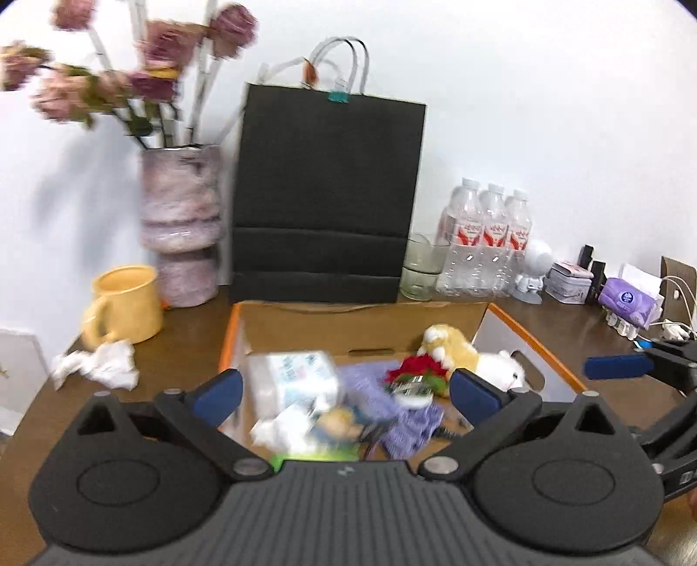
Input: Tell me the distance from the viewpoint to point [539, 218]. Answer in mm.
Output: 639
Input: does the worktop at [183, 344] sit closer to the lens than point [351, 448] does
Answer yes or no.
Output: No.
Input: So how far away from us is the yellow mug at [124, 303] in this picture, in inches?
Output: 13.2
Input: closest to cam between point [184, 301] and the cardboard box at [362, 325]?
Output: cardboard box at [362, 325]
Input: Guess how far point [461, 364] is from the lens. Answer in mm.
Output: 321
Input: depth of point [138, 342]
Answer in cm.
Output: 36.4
